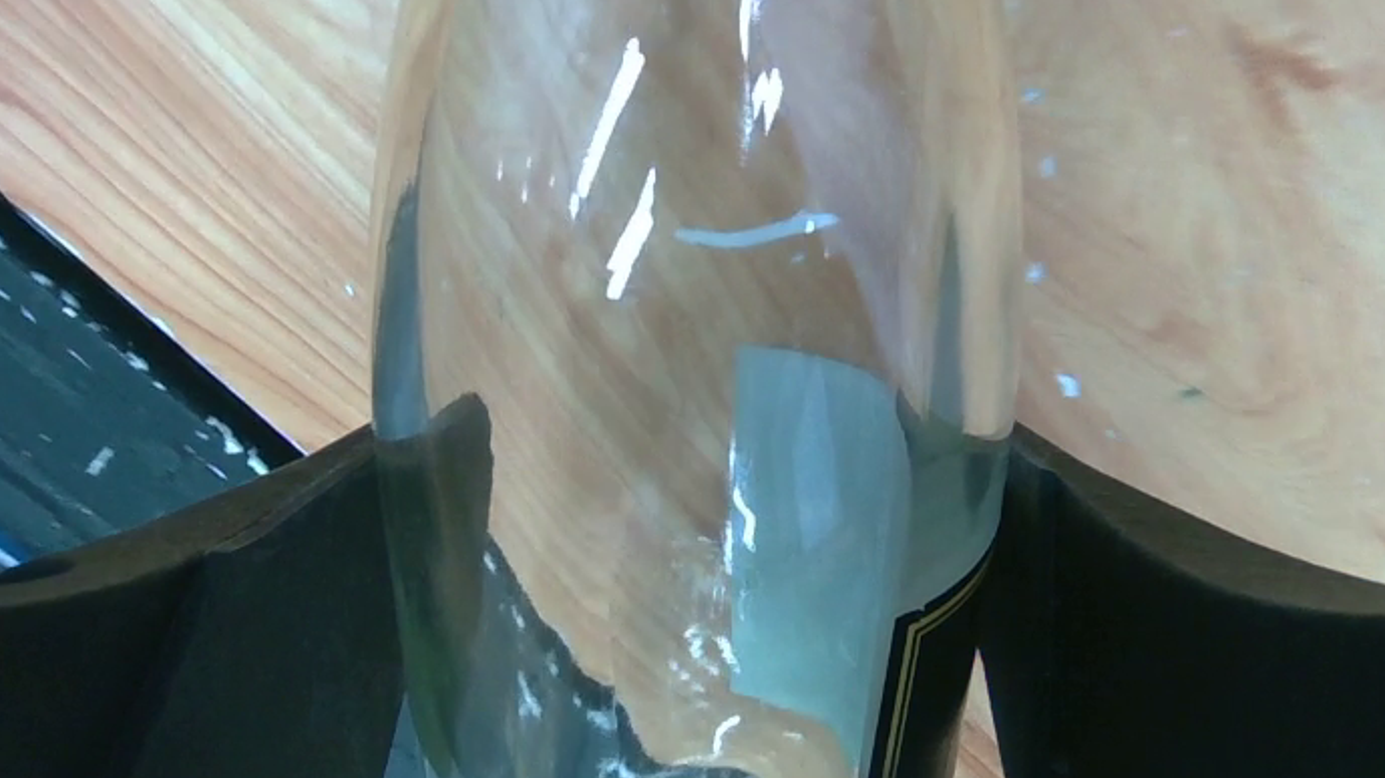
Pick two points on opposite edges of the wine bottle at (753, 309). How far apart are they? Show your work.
Actual size ~ 12.3 cm
Edges: (378, 309), (1010, 309)
Size in pixels = 1010 - 378 = 632 px
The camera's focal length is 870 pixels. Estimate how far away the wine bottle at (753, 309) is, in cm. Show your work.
Distance = focal length * actual size / size in pixels = 870 * 12.3 / 632 = 16.9 cm
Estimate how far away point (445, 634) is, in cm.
12.9
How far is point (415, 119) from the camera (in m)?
0.15
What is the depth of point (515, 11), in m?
0.14
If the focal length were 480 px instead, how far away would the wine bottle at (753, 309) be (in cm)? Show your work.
Distance = focal length * actual size / size in pixels = 480 * 12.3 / 632 = 9.3 cm
